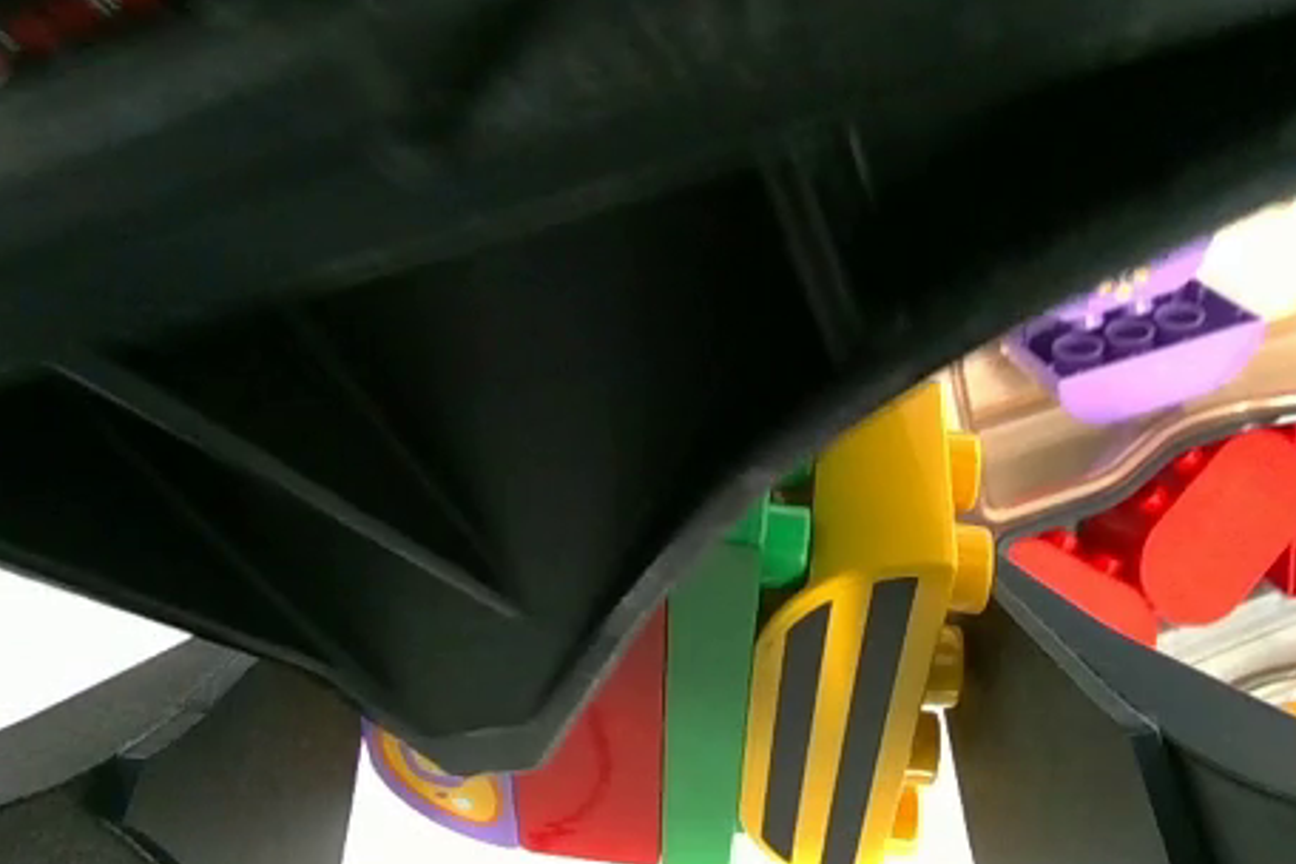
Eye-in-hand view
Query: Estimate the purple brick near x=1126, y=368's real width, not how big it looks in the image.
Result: Approx. 1.1 inches.
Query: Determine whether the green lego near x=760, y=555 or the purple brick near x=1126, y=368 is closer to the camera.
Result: The green lego.
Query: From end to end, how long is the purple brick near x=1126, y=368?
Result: Approx. 2.5 inches.
